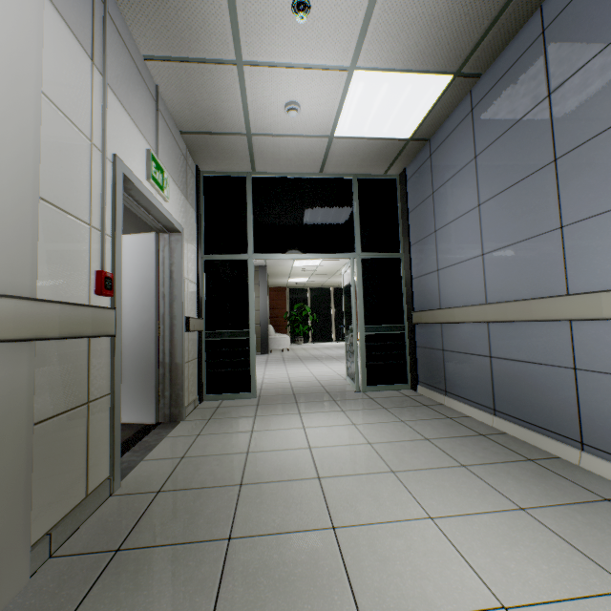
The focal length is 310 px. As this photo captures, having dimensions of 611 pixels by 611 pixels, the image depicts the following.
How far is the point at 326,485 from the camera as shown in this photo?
1.90 metres

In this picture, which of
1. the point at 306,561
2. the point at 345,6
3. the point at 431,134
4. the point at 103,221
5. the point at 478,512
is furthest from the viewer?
the point at 431,134

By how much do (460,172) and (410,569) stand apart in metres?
3.43

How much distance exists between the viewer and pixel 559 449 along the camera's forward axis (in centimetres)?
217

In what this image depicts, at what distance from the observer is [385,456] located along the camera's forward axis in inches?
89.6

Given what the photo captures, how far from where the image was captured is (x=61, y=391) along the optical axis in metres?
1.49

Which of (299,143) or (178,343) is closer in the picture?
(178,343)

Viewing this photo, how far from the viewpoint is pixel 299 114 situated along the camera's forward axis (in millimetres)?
3254

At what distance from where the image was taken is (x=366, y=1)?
7.16 ft

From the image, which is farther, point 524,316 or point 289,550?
point 524,316

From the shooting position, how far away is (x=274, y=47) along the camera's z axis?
2.52 meters

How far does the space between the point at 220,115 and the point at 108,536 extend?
3.66m

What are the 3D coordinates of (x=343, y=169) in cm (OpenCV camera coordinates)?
(56, -202, 454)

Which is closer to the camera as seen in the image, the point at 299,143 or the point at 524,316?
the point at 524,316

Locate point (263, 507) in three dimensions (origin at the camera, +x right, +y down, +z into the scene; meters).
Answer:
(-0.23, 1.12, 1.69)

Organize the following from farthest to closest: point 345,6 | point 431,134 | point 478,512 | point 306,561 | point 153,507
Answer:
point 431,134 > point 345,6 > point 153,507 > point 478,512 > point 306,561

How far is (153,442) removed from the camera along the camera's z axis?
273 cm

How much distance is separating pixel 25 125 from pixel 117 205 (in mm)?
767

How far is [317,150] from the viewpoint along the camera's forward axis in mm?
4020

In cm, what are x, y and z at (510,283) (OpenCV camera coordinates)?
(175, -19, 261)

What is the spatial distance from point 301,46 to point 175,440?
3.55 m

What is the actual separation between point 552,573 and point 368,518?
74 cm

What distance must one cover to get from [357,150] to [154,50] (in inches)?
97.4
